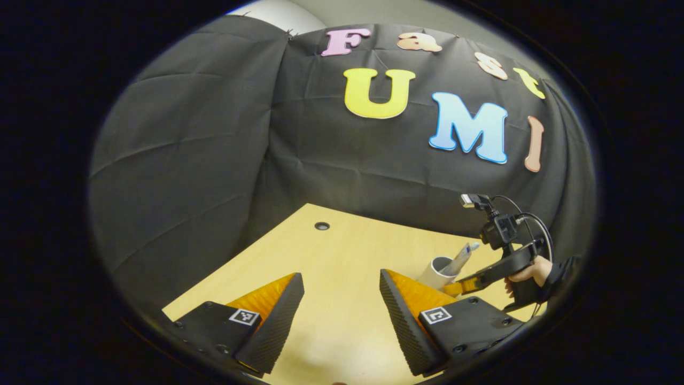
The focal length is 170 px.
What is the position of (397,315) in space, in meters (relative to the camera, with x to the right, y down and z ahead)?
(0.035, 0.088, 0.078)

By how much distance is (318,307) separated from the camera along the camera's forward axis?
0.908 feet

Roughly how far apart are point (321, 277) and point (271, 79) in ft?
3.594

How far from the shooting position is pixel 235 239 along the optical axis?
2.457 ft

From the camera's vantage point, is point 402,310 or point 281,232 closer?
point 402,310

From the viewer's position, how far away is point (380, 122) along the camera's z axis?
704 millimetres

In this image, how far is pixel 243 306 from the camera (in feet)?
0.239

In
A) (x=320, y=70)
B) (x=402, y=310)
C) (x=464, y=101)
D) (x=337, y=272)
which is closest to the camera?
(x=402, y=310)

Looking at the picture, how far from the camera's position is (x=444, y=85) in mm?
548

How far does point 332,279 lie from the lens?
369 mm

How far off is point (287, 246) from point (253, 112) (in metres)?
0.752

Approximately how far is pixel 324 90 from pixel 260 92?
1.146ft

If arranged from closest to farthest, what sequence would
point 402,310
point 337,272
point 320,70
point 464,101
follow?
point 402,310, point 337,272, point 464,101, point 320,70

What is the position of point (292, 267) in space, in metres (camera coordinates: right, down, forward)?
(-0.132, 0.214, 0.393)

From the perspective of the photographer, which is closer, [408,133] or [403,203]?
[408,133]

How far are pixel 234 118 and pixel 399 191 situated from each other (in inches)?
34.59

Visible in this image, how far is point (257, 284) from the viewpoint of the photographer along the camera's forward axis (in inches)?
12.31

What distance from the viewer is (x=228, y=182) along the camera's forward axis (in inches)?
26.12

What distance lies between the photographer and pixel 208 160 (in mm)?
528

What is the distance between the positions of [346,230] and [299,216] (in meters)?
0.203

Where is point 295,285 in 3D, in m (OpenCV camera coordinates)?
(-0.039, 0.086, 0.119)

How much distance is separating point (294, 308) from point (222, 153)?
2.493ft
